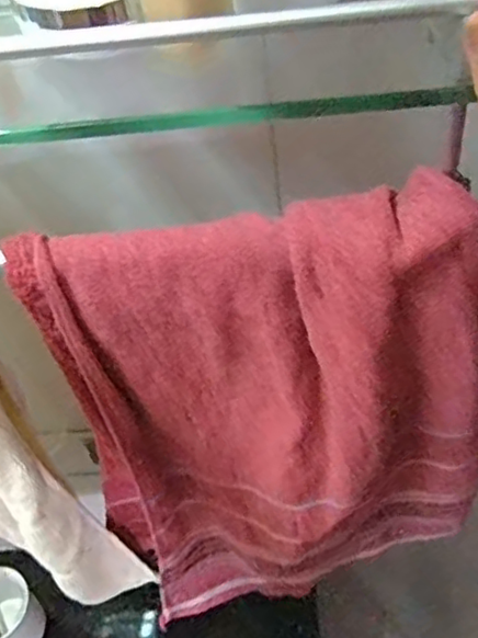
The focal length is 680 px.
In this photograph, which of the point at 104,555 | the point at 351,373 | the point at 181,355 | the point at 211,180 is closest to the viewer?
the point at 351,373

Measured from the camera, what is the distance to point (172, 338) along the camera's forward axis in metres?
0.361

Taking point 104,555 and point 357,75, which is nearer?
point 357,75

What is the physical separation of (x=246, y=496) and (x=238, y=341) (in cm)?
14.3

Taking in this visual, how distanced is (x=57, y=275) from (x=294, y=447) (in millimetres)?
170

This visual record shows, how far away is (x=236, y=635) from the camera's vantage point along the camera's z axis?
0.751 m

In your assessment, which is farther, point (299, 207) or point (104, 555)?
point (104, 555)

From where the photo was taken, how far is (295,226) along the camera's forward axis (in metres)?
0.303

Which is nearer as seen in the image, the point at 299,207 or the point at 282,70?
the point at 299,207

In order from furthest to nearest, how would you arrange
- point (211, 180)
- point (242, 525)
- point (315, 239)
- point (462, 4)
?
point (242, 525)
point (211, 180)
point (315, 239)
point (462, 4)

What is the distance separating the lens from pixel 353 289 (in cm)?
30.5

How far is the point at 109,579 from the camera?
2.034 ft

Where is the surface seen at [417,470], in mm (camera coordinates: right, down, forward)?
(115, 97, 444)

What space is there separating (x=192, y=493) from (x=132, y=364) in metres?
0.161

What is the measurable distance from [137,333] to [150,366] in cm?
2.9

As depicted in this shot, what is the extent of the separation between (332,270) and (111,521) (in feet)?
1.158

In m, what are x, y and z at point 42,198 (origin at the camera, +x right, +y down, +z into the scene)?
(-0.131, -0.081, 0.453)

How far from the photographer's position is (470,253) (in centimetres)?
30.2

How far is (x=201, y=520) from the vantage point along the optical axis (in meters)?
0.521

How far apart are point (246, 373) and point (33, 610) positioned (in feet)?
1.721

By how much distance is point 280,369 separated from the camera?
0.367m

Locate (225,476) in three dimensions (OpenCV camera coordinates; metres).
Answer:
(-0.009, 0.102, 0.456)

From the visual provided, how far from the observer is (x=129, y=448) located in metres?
0.422
